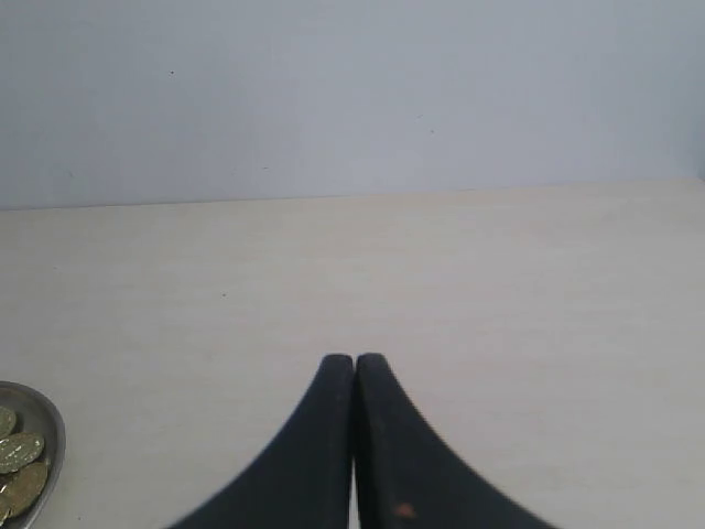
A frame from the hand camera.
Q: distance from camera to the spot at column 337, row 173 (mm)? Number only.
A: 682
Q: Which one's nearer, the spot at column 323, row 32 or the spot at column 69, row 330?
A: spot at column 69, row 330
Q: What depth does the camera see the spot at column 21, row 151 at (mm)? Number only.
A: 669
Q: Checking: how far is the spot at column 614, row 147 from my camera right now (mm)? Number only.
A: 662
Q: Which is closer: the spot at column 42, row 365, the spot at column 317, row 87?
A: spot at column 42, row 365
